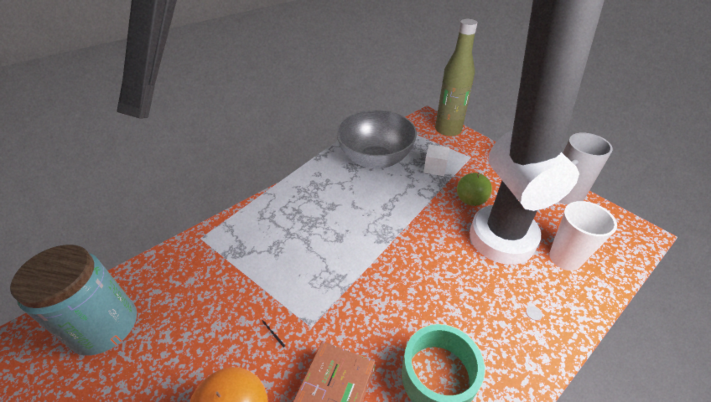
distance from camera to the bowl near (376, 137)? Answer in a sentence.
Answer: It's about 81.8 cm away.
Let me know the depth of the coin near (534, 313). Tell me briefly.
Answer: About 53.5 cm from the camera.
How much farther than the jar near (75, 299) is the bottle near (457, 83) from the camera? Answer in a sentence.
Answer: Depth difference is 32.4 cm.
distance the bowl near (376, 137) and the coin near (534, 313)
Tell me briefly.
Answer: Looks like 45.6 cm.
So how far away from us is the spot at (24, 265) in this picture? Tell me briefly.
Answer: About 44.1 cm.
How far does the camera sit from the spot at (96, 340)? Tell me briefly.
Answer: 47.9 cm or so.
